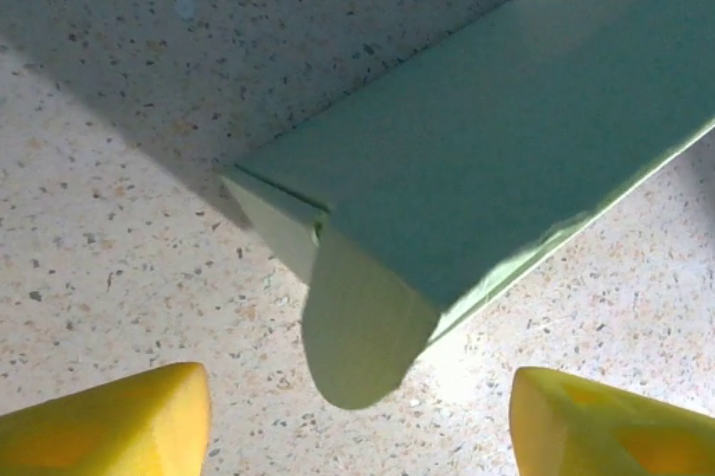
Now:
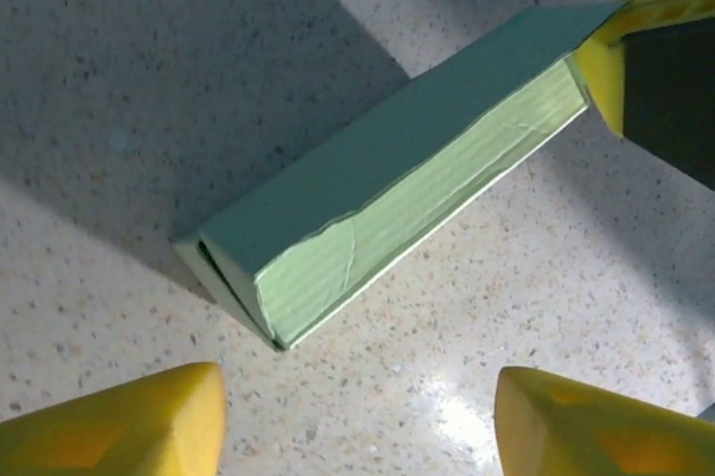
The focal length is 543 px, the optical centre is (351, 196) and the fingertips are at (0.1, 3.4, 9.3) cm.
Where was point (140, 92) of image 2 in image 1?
out of view
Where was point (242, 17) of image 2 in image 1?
out of view
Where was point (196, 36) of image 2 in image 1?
out of view
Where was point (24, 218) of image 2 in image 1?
[62, 81]
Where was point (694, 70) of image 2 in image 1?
out of view
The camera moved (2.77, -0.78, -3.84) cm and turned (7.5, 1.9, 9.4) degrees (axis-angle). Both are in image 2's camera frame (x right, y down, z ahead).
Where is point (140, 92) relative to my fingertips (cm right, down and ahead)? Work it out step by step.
Match in image 1: out of view, so can't triangulate
Depth by eye ≈ 24.5 cm
Right of the camera = (x − centre x) × depth ÷ focal length = (140 − 351) × 24.5 ÷ 543 = -9.5 cm
Down from the camera = (y − centre y) × depth ÷ focal length = (92 − 196) × 24.5 ÷ 543 = -4.7 cm
From the fingertips = (right, down, depth) − fingertips = (-9.5, -4.7, 24.5) − (0.1, 3.4, 9.3) = (-9.6, -8.1, 15.2) cm
Between the fingers? no
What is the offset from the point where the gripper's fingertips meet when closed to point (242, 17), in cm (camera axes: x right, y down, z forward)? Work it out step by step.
Match in image 1: out of view, so can't triangulate
Depth by eye ≈ 26.4 cm
Right of the camera = (x − centre x) × depth ÷ focal length = (242 − 351) × 26.4 ÷ 543 = -5.3 cm
Down from the camera = (y − centre y) × depth ÷ focal length = (17 − 196) × 26.4 ÷ 543 = -8.7 cm
From the fingertips = (right, down, depth) − fingertips = (-5.3, -8.7, 26.4) − (0.1, 3.4, 9.3) = (-5.4, -12.1, 17.1) cm
Between the fingers? no
